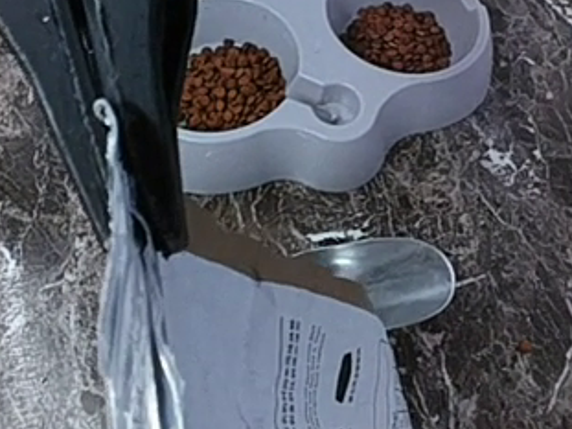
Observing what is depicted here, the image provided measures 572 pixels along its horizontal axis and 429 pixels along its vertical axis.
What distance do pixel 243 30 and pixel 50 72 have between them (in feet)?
1.326

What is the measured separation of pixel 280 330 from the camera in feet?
0.583

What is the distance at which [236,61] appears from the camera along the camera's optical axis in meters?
0.475

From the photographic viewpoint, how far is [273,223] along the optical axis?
0.447 m

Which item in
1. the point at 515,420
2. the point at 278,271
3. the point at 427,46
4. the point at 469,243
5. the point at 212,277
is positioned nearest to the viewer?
the point at 212,277

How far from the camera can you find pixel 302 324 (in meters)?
0.190

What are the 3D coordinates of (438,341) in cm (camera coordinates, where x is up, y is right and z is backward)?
(-8.7, 10.3, -41.5)

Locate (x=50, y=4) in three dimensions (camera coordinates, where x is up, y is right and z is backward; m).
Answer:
(0.034, -0.039, -0.095)

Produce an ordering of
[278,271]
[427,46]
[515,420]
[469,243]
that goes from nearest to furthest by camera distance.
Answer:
[278,271]
[515,420]
[469,243]
[427,46]

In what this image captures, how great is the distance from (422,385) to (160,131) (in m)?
0.345

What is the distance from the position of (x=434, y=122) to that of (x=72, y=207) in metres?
0.281

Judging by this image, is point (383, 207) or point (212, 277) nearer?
point (212, 277)

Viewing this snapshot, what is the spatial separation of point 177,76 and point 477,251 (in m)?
0.354

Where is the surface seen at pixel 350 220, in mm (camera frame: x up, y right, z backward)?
(-4, 46, -449)

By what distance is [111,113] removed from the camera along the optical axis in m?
0.096

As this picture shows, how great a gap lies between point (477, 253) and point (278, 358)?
30.1 centimetres

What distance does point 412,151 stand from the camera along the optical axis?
0.471 m

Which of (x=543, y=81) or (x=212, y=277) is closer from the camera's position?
(x=212, y=277)

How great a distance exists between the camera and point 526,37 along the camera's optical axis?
1.699 feet

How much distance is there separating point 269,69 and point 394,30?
0.364 feet

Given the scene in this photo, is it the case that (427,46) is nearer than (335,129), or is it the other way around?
(335,129)

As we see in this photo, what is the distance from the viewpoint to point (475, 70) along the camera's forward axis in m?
0.452

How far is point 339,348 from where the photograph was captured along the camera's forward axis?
8.32 inches
